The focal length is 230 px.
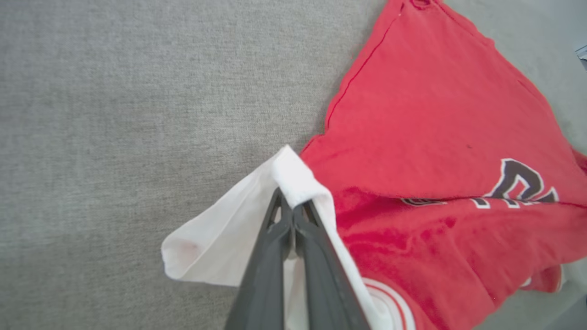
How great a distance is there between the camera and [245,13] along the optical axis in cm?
15.2

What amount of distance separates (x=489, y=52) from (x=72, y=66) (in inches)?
12.13

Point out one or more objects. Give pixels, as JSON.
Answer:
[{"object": "bunched white sleeve", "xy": [229, 248]}]

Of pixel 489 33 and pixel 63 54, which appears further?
pixel 489 33

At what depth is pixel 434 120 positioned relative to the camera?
157mm

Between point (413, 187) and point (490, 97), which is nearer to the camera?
point (413, 187)

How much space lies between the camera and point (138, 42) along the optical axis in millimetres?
128

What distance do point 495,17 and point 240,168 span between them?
1.009 feet

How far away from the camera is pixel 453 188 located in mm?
140

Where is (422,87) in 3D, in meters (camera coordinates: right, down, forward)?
(0.094, -0.050, 0.162)

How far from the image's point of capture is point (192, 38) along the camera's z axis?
0.449 feet

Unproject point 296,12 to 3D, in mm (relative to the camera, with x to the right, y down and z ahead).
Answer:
(2, -105, 162)

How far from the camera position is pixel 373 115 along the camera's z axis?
144 mm

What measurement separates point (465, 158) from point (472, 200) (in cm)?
3.0

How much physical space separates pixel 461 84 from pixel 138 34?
0.756 feet

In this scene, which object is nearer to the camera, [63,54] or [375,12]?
[63,54]

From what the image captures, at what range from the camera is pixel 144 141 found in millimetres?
114

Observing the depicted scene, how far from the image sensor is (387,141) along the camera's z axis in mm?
140
